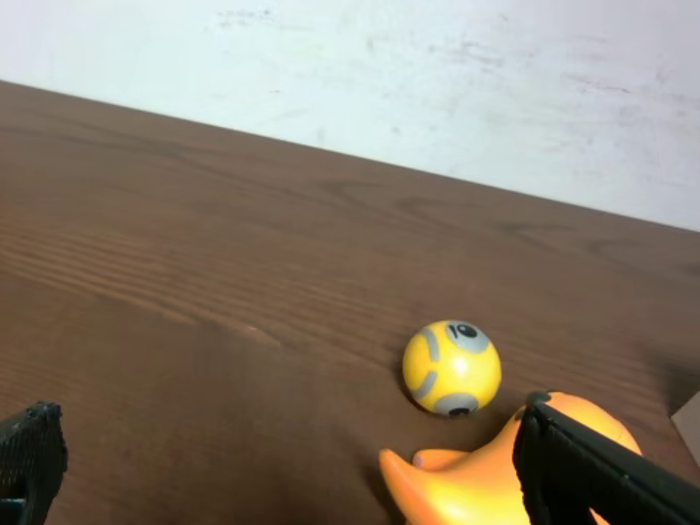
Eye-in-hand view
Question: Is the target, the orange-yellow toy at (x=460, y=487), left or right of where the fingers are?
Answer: Right.

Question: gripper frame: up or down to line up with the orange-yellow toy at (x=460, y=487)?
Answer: Down.

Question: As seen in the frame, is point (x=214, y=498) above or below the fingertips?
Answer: Below.

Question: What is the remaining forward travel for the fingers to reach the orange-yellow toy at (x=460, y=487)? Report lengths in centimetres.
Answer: Approximately 6.9 centimetres.

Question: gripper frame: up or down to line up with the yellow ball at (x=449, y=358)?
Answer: Down.

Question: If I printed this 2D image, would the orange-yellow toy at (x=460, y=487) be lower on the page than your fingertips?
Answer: Yes.

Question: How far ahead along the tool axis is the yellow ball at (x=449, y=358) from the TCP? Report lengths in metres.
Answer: Approximately 0.151 metres.

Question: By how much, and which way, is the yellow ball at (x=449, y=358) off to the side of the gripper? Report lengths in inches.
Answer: Right 3.8 inches.

